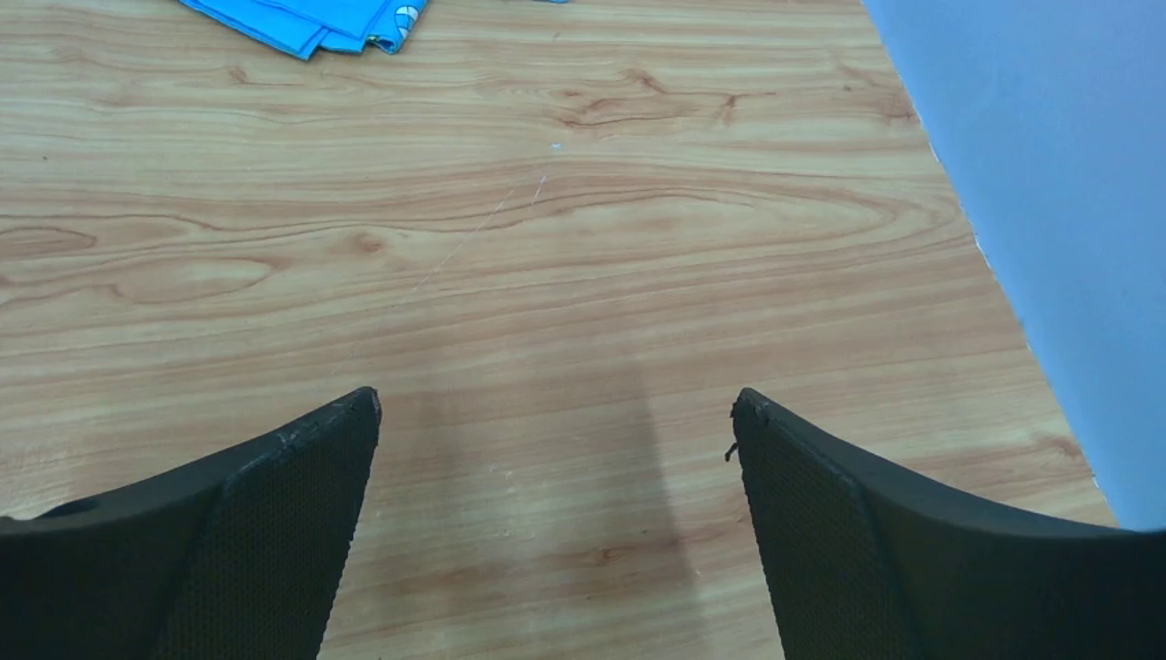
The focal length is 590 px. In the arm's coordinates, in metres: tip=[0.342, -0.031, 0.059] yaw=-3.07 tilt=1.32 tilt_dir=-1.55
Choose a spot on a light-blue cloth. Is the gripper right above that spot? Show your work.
Light-blue cloth: at (301, 26)
Where the gripper would land: (530, 445)
Offset right in the picture ~ -0.096 m
Offset up in the picture ~ 0.148 m
Picture right, in the arm's axes = (cos(yaw), sin(yaw)) = (cos(-3.07), sin(-3.07)) = (-0.997, -0.072)
Picture up, in the arm's axes = (-sin(yaw), cos(yaw)) = (0.072, -0.997)
Move = offset right * picture right + offset up * picture up = -0.096 * (-0.997, -0.072) + 0.148 * (0.072, -0.997) = (0.106, -0.141) m
New position = tip + move = (0.342, -0.031) + (0.106, -0.141) = (0.448, -0.172) m
Length of the move = sqrt(0.106**2 + (-0.141)**2) = 0.176 m
Lined up (within 0.02 m)? 0.176 >= 0.02, so no
